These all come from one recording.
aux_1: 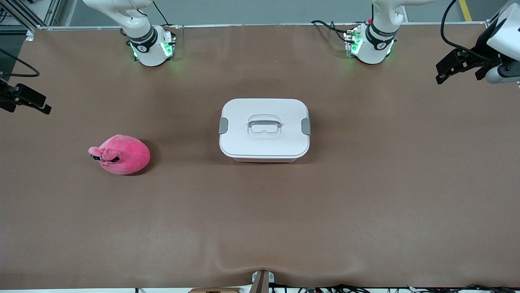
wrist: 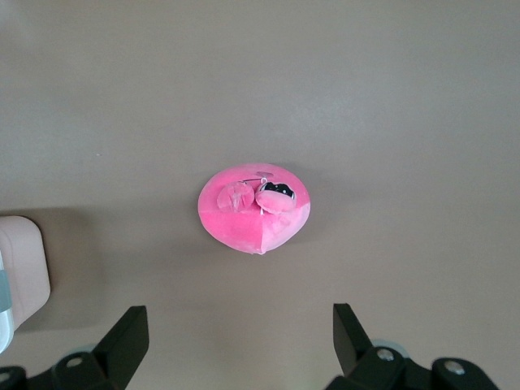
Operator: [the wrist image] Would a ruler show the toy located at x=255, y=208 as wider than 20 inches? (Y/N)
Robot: N
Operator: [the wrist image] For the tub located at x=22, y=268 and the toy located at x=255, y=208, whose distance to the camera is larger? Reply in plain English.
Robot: Measured from the camera, the farther of the tub located at x=22, y=268 and the toy located at x=255, y=208 is the tub.
